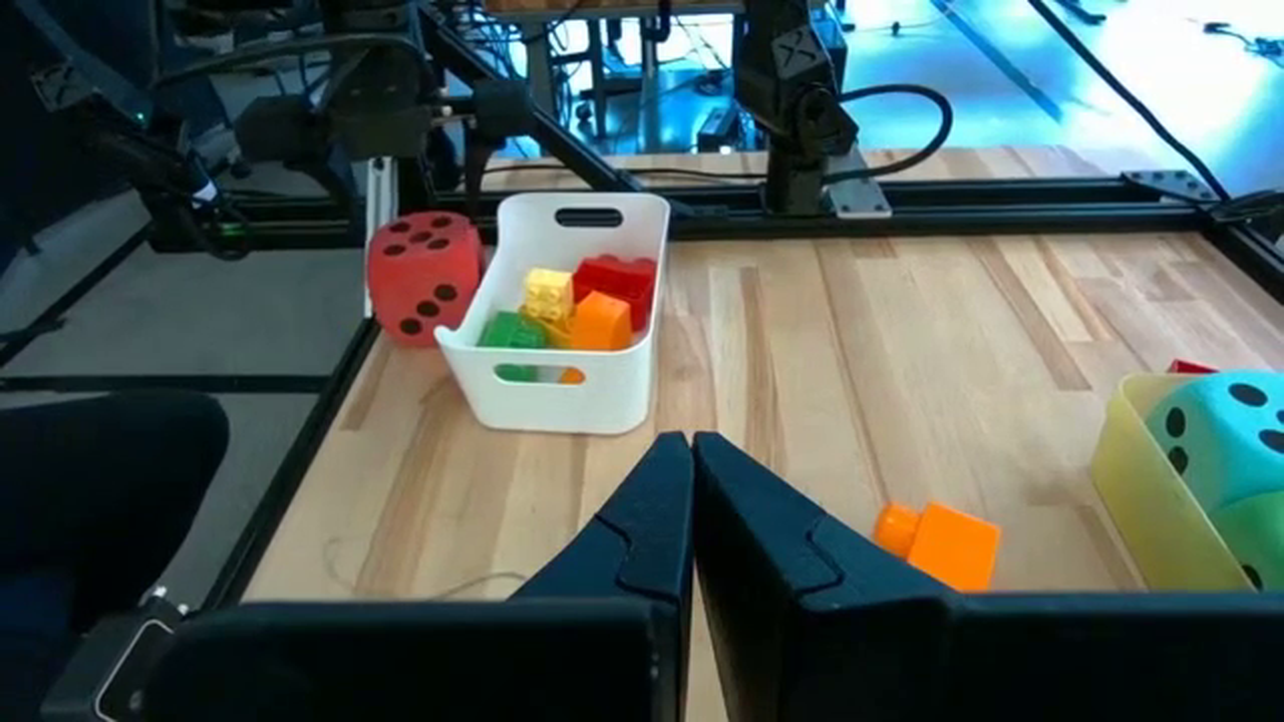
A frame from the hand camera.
Q: If tape were laid horizontally from the left edge of the picture, which would it reach using less tape, the orange block at (943, 540) or the red die at (426, 249)?
A: the red die
Q: Which direction should the red die at (426, 249) be nudged, left or right, to bring it sideways toward the orange block at (943, 540) in the picture?
A: right
